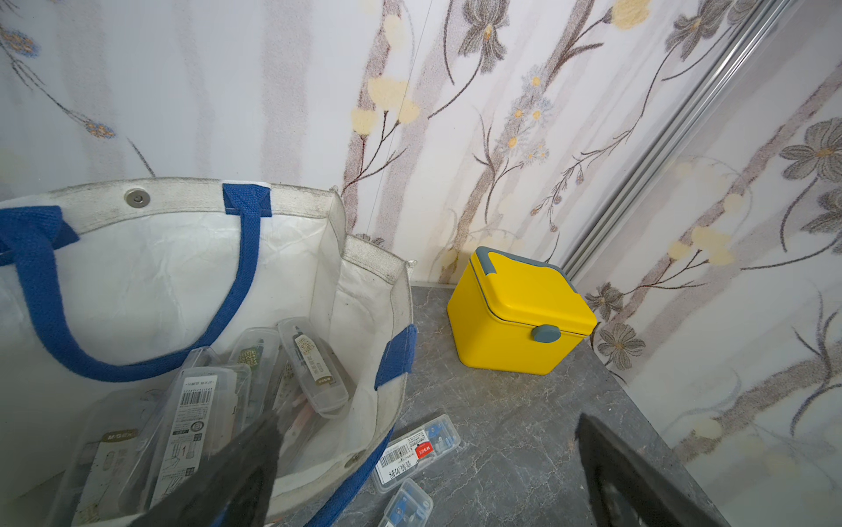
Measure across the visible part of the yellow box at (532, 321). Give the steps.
Actual span: about 24.0 cm
Edge pixels: (450, 299), (586, 336)
Apparent span = sqrt((586 - 450)^2 + (336 - 299)^2) = 141 px
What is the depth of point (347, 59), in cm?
39.3
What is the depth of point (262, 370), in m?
0.325
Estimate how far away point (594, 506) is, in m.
0.083
